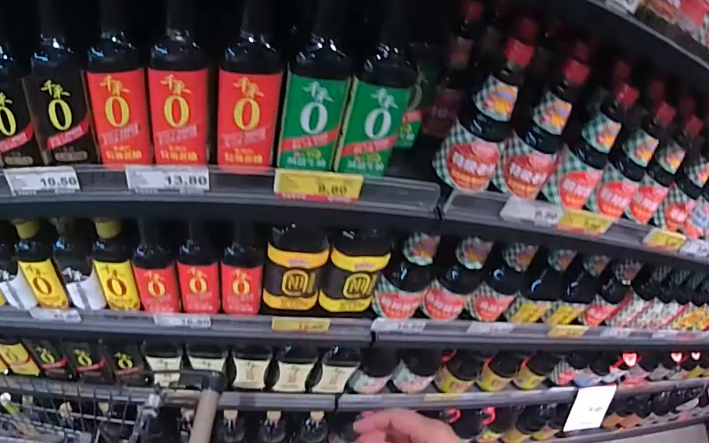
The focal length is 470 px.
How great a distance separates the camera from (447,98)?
0.587 meters

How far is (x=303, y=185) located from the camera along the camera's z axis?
50.6cm

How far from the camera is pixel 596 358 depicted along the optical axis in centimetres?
107.5

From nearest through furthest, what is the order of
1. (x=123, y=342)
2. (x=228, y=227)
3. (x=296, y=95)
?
(x=296, y=95), (x=228, y=227), (x=123, y=342)

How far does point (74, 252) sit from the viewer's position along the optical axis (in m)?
0.567

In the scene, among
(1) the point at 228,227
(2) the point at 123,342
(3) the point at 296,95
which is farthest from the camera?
(2) the point at 123,342

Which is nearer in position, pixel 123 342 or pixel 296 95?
pixel 296 95

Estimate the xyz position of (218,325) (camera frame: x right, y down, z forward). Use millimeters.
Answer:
(-211, 158, 696)

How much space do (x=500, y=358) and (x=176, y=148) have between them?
847mm

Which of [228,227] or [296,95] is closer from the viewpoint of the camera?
[296,95]

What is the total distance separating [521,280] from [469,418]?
621mm

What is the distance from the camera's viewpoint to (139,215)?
55.1cm

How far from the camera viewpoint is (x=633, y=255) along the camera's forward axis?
74.8cm

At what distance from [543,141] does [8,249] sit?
28.46 inches

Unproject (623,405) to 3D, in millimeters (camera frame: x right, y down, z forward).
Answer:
(946, 578, 1343)

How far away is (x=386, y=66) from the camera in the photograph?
44.4 centimetres

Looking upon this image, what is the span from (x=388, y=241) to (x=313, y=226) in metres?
0.109

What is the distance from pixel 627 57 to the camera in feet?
1.956

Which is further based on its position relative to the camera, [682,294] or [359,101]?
[682,294]

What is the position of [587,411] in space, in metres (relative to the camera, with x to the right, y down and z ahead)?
(0.682, 0.509, 1.153)

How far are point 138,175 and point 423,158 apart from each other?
13.63 inches

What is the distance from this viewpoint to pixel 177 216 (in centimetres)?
56.8

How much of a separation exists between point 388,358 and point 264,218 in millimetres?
468
